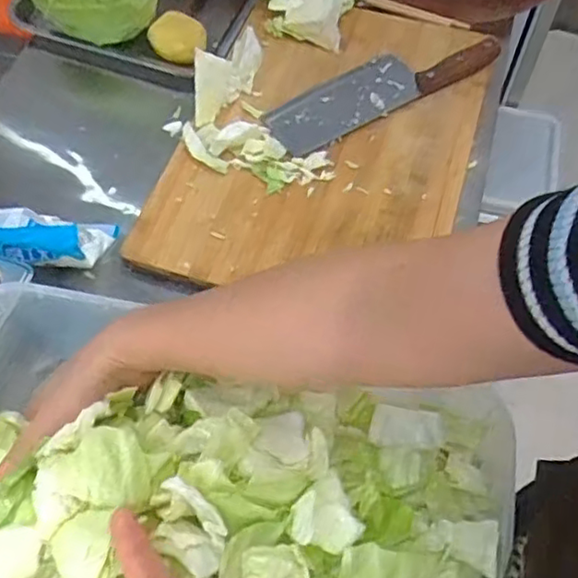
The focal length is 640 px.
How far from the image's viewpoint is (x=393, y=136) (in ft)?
2.386

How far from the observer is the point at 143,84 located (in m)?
0.839

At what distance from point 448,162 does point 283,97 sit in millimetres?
267

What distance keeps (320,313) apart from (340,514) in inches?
5.16

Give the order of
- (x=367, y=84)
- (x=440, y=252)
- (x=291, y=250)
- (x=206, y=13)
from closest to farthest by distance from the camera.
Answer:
(x=440, y=252), (x=291, y=250), (x=367, y=84), (x=206, y=13)

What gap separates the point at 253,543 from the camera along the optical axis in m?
0.419

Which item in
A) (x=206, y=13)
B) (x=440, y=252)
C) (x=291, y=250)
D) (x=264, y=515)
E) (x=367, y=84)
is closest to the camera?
(x=440, y=252)

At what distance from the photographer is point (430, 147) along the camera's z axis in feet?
2.372

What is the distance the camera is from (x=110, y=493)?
1.356 ft

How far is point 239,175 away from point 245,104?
10.5cm

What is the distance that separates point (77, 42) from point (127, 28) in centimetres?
8.5

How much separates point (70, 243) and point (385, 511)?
13.53 inches

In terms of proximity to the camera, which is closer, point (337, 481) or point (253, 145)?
point (337, 481)

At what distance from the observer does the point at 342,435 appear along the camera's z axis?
469mm

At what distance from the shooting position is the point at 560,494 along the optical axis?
31.8cm

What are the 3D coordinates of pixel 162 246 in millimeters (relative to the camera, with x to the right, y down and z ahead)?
(-128, -43, 659)

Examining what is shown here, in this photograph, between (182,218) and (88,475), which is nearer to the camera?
(88,475)

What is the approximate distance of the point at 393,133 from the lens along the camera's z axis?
728 millimetres

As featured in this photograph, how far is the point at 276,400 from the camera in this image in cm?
48.6

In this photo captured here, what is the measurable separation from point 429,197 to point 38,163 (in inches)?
46.70

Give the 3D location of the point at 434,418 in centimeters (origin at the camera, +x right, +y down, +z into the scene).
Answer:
(10.9, 9.7, 47.2)

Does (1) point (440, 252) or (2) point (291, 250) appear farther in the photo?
(2) point (291, 250)

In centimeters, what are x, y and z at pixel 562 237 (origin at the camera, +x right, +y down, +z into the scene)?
(11.3, -2.1, 25.7)
